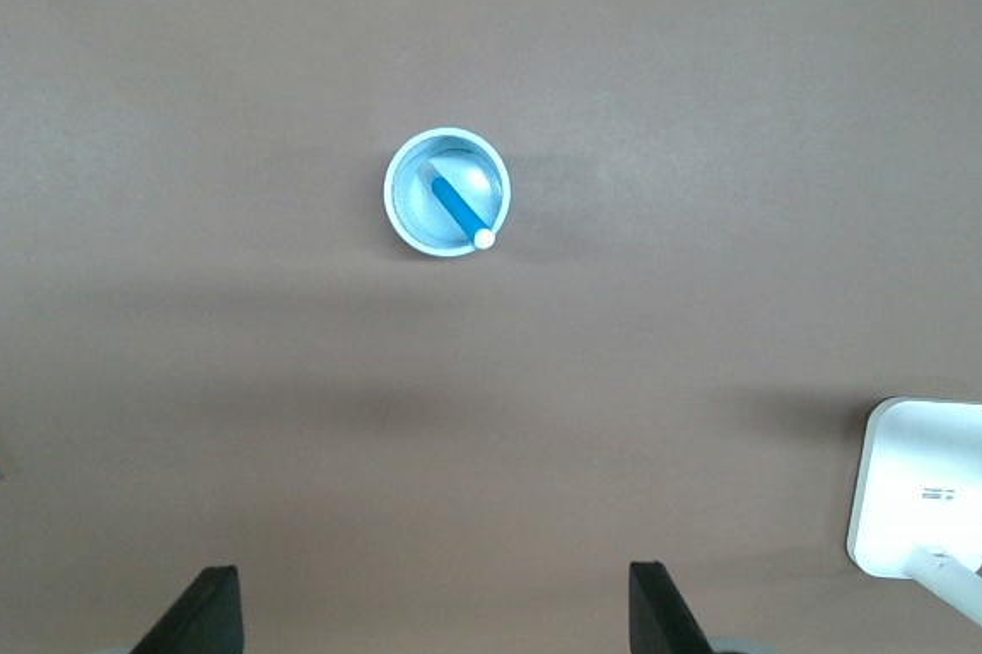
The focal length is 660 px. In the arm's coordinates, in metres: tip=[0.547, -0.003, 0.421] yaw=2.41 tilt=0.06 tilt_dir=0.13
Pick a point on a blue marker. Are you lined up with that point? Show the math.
Blue marker: at (465, 216)
Where the gripper would land: (481, 326)
Error right in the picture ≈ -0.008 m
Error up in the picture ≈ 0.095 m
Picture right, in the arm's axes = (cos(yaw), sin(yaw)) = (cos(2.41), sin(2.41)) = (-0.744, 0.668)
Picture up, in the arm's axes = (-sin(yaw), cos(yaw)) = (-0.668, -0.744)
Move = error right × picture right + error up × picture up = -0.008 × (-0.744, 0.668) + 0.095 × (-0.668, -0.744) = (-0.058, -0.076) m
New position = tip + move = (0.547, -0.003) + (-0.058, -0.076) = (0.489, -0.079) m
Distance to move = √((-0.058)² + (-0.076)²) = 0.096 m
Lined up (within 0.02 m)? 0.096 ≥ 0.02, so no
